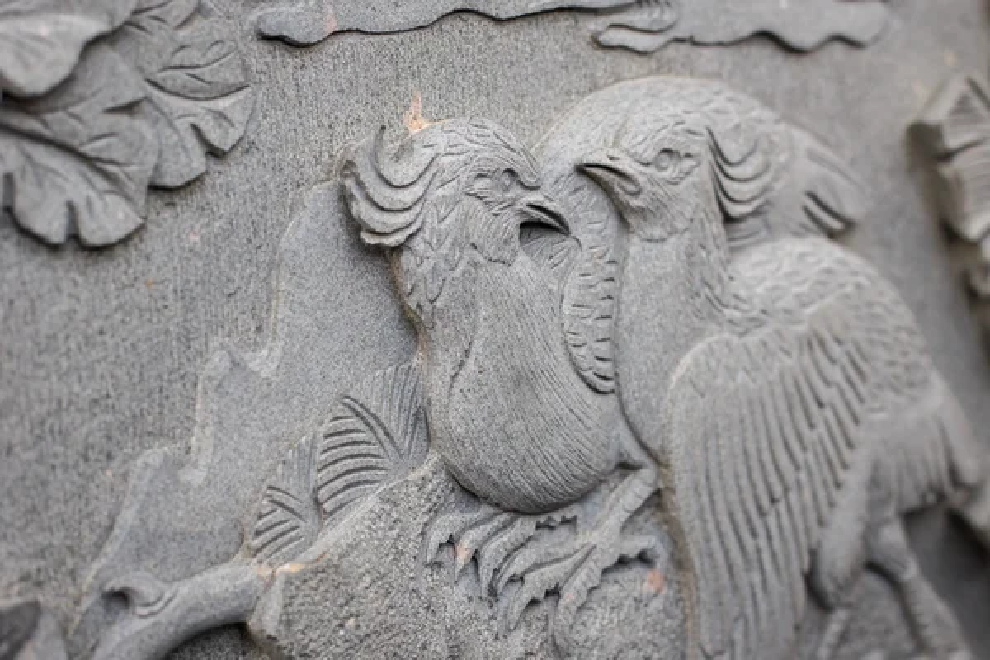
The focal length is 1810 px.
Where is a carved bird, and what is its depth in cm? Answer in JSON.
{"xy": [494, 353], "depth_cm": 74.2}
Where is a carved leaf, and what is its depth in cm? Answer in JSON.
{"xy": [342, 462], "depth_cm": 71.7}
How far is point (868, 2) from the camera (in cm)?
92.4
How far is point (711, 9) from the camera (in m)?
0.849
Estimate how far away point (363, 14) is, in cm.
72.6
